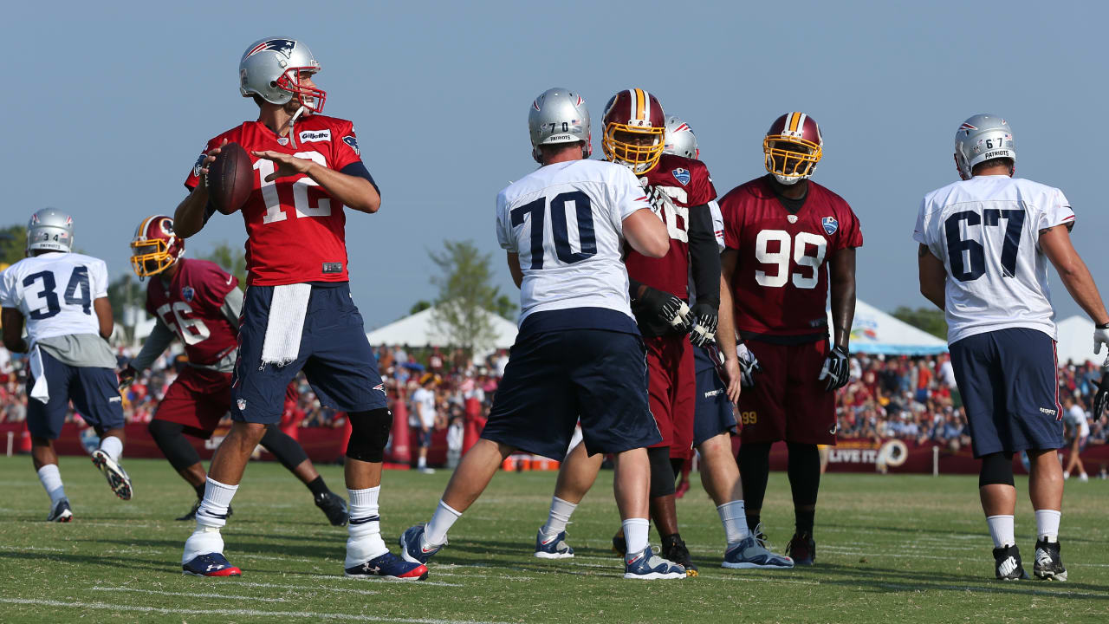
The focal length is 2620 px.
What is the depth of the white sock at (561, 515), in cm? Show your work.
Edges: (562, 499), (547, 538)
True size ≈ 21.1 cm
Size in pixels = sqrt((562 - 547)^2 + (538 - 499)^2) = 42 px
Depth = focal length * true size / size in pixels = 2620 * 21.1 / 42 = 1316.2 cm
